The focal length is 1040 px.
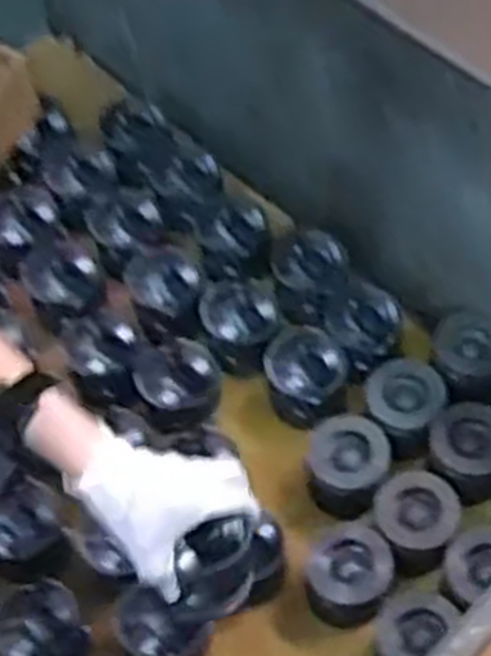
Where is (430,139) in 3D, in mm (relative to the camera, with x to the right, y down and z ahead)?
(191, -192, 1092)

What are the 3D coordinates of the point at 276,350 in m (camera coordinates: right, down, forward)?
(0.035, 0.027, 1.193)

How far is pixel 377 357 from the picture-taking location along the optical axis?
3.848 ft

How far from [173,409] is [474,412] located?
0.332m

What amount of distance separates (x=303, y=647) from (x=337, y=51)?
0.624 m

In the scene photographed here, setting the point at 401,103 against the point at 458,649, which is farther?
the point at 401,103

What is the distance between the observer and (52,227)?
1343 millimetres

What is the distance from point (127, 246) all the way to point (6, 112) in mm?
222

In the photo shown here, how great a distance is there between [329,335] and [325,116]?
0.244m

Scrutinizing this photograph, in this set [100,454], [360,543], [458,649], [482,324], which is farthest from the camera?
[482,324]

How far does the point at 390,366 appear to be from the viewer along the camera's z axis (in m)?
1.163

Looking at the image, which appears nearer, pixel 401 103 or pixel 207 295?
pixel 401 103

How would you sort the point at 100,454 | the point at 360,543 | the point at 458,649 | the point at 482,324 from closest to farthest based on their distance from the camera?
the point at 458,649 < the point at 100,454 < the point at 360,543 < the point at 482,324

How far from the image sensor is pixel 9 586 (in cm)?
109.5

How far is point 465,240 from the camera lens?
3.783 feet

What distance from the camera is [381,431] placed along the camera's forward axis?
1.123 meters

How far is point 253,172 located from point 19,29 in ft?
1.317

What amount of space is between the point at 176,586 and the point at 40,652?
0.918ft

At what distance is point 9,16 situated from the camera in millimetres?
1575

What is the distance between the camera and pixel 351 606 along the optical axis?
1065mm

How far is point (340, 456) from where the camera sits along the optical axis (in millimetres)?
1114

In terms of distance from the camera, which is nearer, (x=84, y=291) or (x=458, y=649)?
(x=458, y=649)

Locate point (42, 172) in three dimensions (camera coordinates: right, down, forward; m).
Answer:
(-0.254, -0.193, 1.390)
